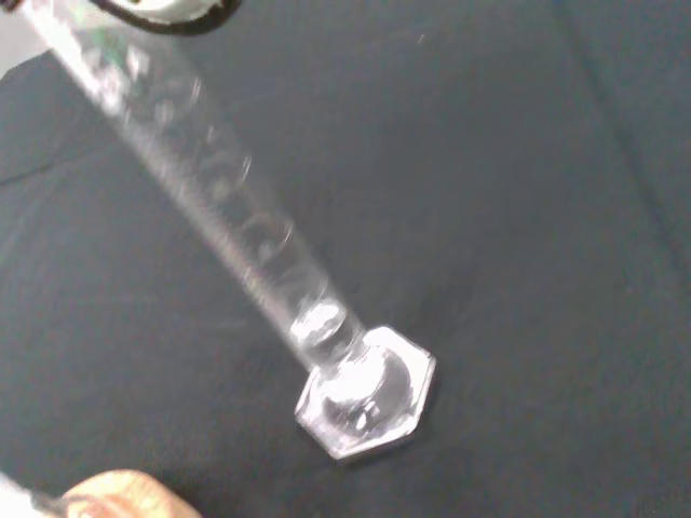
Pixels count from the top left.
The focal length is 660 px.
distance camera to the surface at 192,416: 0.315 meters
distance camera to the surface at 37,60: 0.842 meters
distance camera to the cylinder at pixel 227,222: 0.204 meters
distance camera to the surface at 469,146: 0.374 meters
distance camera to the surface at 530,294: 0.286 meters
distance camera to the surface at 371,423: 0.268 meters
